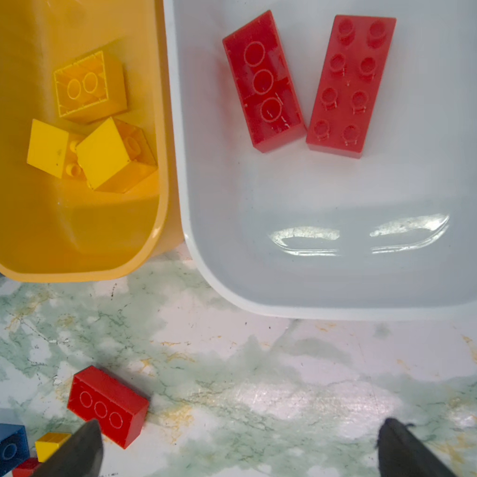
the long red lego at pixel [362, 35] breadth (centimetres)	3.1
nearer to lens (the yellow tub at pixel [55, 233] / the white tub at pixel [427, 228])	white tub
